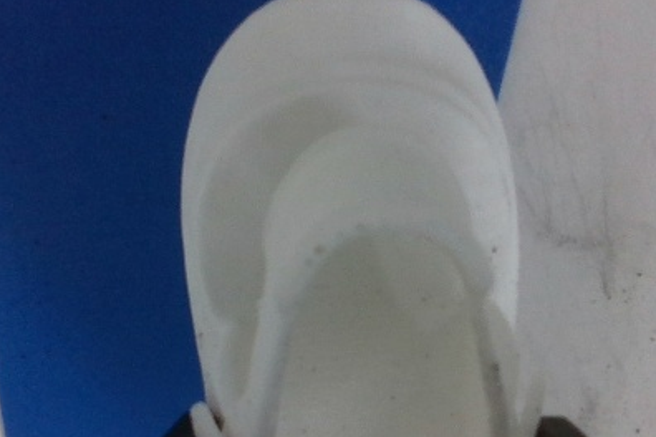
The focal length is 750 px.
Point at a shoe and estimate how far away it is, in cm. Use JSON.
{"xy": [356, 305], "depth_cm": 14.3}
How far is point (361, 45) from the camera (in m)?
0.143
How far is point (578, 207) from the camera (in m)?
0.154
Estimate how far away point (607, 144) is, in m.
0.147
